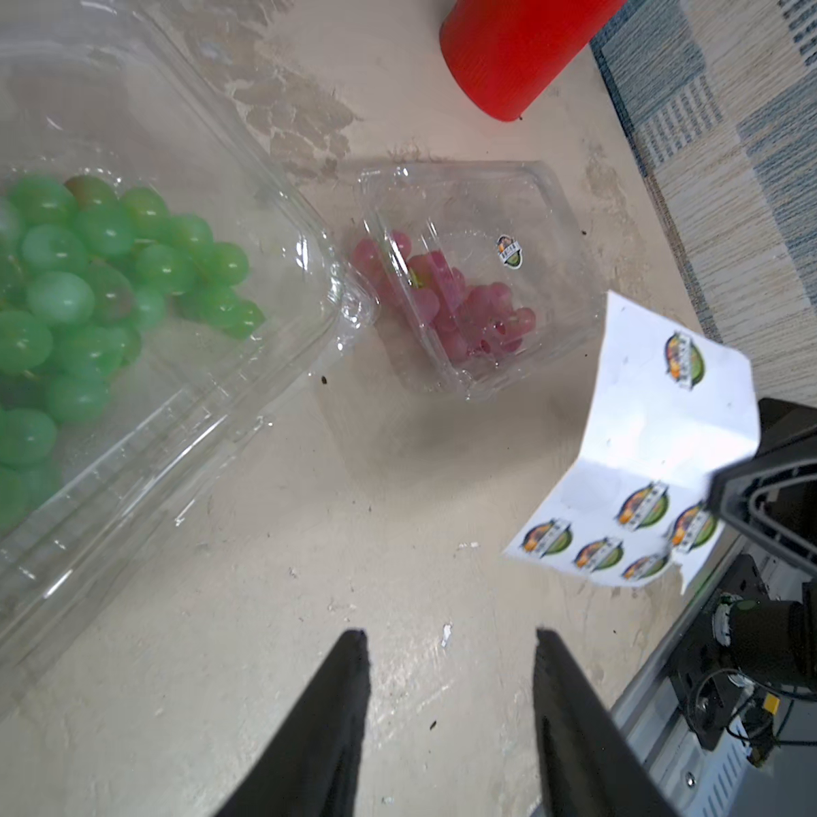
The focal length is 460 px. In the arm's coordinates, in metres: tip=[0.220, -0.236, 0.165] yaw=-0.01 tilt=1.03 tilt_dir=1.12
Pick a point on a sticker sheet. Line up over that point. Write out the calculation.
Sticker sheet: pixel (623, 520)
Spot straight below the gripper: (454, 654)
Offset right in the picture ≈ 0.096 m
Offset up in the picture ≈ 0.039 m
Picture right, in the arm's axes = (cos(yaw), sin(yaw)) = (cos(-0.01), sin(-0.01)) = (1.000, -0.010)
Picture up, in the arm's axes = (-sin(yaw), cos(yaw)) = (0.010, 1.000)
Move = offset right × picture right + offset up × picture up = 0.096 × (1.000, -0.010) + 0.039 × (0.010, 1.000) = (0.096, 0.038) m
Target = tip + move = (0.220, -0.236) + (0.096, 0.038) = (0.316, -0.198) m
Distance to move = √(0.096² + 0.038²) = 0.103 m
Already lined up (within 0.02 m)? 0.103 ≥ 0.02, so no
